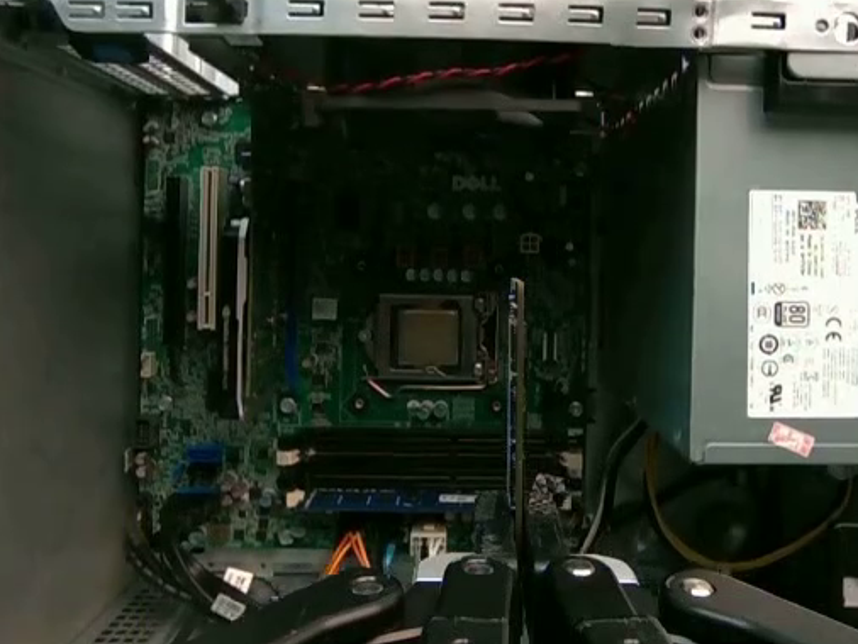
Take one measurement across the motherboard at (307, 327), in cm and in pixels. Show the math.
Physical span ~ 24.2 cm
Edges: (143, 320), (589, 339)
Span in the image = sqrt((589 - 143)**2 + (339 - 320)**2) = 446 px
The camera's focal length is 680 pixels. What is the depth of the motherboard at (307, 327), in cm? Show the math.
Distance = focal length * physical span / span in the image = 680 * 24.2 / 446 = 36.9 cm
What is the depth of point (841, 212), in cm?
22.9
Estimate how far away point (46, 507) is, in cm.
28.9
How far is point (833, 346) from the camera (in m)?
0.23
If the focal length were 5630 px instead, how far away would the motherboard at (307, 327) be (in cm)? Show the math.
Distance = focal length * physical span / span in the image = 5630 * 24.2 / 446 = 305.5 cm
